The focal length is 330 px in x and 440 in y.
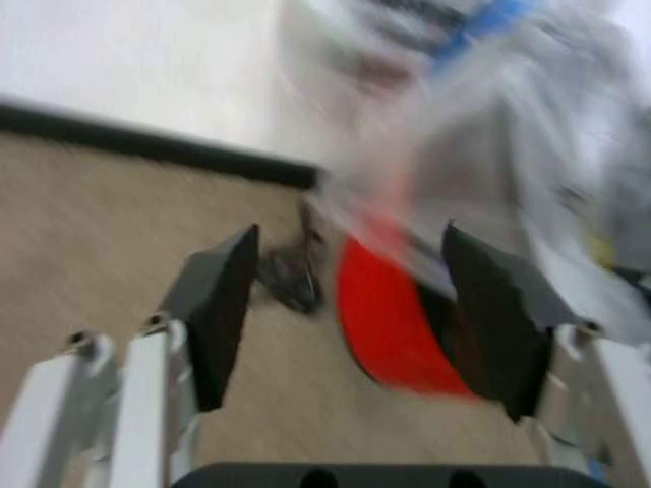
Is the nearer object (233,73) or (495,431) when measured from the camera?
(233,73)

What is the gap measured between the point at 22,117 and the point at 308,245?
434 millimetres

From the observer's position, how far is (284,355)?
48.1cm

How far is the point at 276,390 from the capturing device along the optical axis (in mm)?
458

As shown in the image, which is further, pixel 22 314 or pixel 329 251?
pixel 329 251

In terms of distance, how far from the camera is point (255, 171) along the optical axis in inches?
22.77

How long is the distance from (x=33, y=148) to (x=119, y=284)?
202 mm

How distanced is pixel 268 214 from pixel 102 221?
0.797ft

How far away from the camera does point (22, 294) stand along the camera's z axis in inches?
15.46

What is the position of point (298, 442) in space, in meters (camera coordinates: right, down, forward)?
(-0.033, 0.200, 0.442)

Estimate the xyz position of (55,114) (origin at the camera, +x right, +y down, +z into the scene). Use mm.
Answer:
(-381, -139, 463)

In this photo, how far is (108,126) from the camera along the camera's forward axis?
0.49 meters

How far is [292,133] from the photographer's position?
539mm

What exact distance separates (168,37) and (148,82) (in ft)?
0.22

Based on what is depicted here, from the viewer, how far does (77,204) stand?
0.46m

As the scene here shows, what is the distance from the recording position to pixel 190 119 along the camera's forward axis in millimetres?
498

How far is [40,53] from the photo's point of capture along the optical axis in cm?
40.7

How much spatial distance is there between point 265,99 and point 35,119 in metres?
0.33

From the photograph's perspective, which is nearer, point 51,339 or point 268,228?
point 51,339

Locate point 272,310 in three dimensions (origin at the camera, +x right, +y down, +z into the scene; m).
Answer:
(-0.078, 0.074, 0.500)

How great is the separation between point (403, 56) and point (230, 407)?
0.40 m
